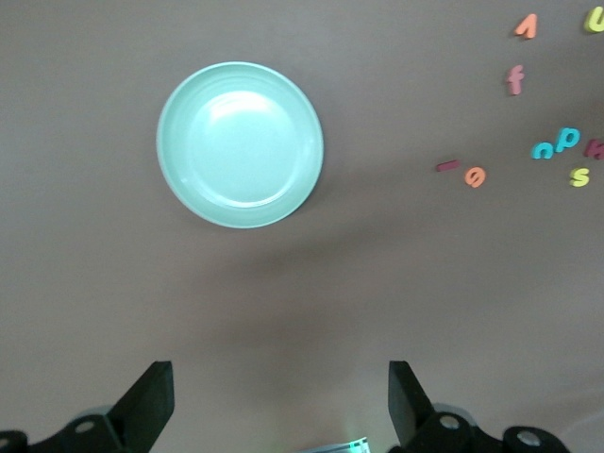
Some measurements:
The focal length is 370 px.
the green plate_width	7.8 inches
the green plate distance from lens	17.9 inches
